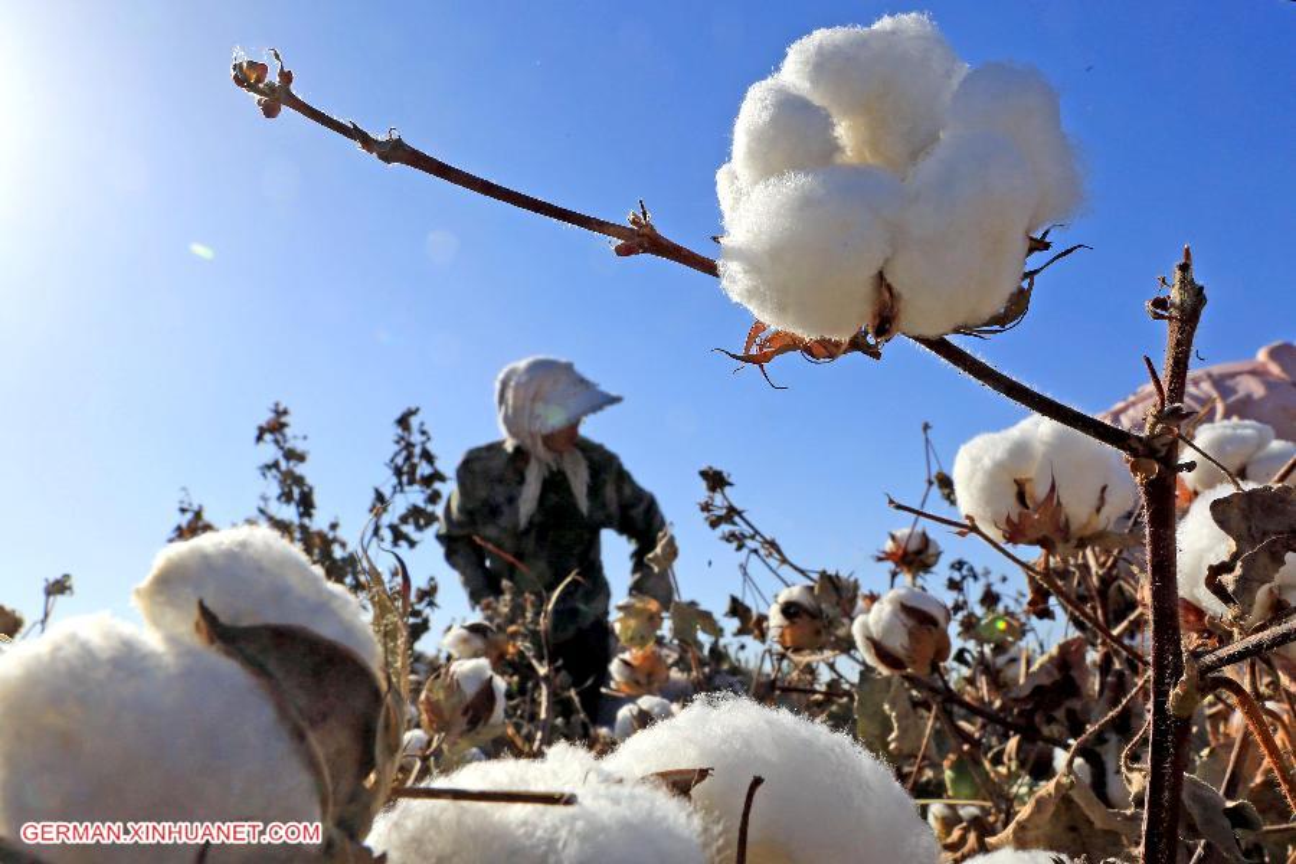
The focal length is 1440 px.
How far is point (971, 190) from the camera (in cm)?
52.0
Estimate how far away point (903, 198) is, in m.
0.53
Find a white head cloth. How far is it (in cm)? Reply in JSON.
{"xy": [543, 415], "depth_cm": 279.5}
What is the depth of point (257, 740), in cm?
42.3
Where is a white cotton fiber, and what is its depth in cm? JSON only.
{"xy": [251, 589], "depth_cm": 44.1}
